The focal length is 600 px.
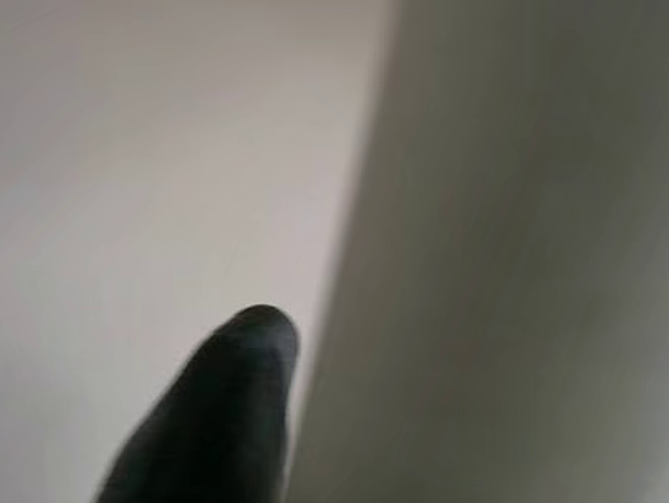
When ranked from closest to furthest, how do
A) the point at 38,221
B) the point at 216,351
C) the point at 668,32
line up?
the point at 668,32
the point at 216,351
the point at 38,221

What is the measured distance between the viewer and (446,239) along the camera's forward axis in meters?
0.060

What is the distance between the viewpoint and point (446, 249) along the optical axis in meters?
0.061

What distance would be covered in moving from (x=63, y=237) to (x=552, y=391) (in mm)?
821

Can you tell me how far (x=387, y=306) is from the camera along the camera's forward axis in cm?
7.8

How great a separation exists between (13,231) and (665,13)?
2.838 feet

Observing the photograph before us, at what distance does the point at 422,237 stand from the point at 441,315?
0.71 inches

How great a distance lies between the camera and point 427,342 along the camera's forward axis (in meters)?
0.062

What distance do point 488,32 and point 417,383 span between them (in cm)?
4.8

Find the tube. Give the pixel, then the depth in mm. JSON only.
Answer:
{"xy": [536, 271], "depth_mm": 58}

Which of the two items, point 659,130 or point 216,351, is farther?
point 216,351

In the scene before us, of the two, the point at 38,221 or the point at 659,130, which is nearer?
the point at 659,130

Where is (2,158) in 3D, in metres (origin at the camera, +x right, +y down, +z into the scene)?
(-0.435, -0.121, 0.808)

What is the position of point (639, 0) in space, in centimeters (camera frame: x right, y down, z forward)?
(2.8, -2.3, 5.3)

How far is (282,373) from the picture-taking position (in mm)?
79

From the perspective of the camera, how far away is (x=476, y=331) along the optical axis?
60 mm

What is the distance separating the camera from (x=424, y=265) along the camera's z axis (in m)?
0.063

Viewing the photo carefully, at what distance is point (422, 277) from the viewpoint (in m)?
0.062
